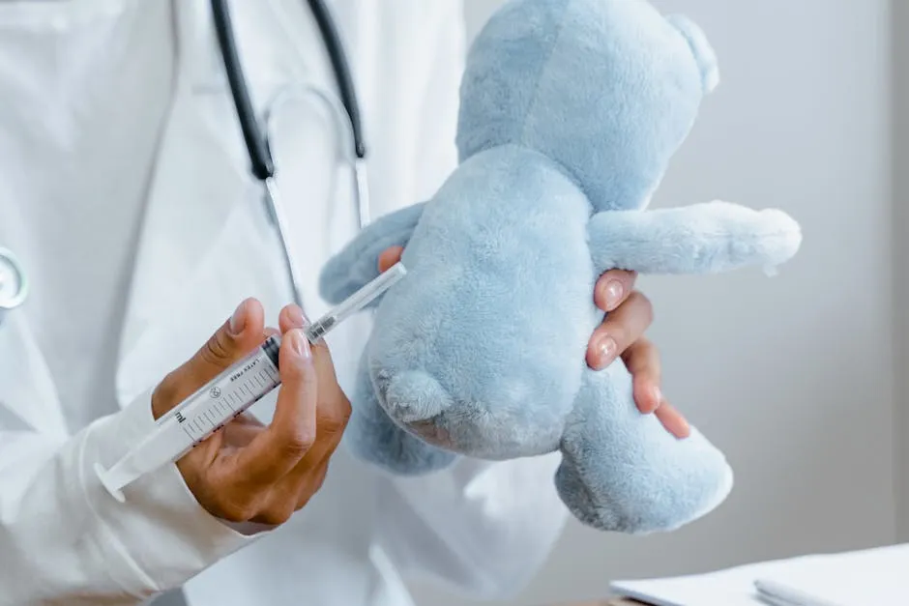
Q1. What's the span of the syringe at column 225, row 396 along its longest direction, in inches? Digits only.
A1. 6.7

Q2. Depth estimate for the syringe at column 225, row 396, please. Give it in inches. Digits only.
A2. 29.9

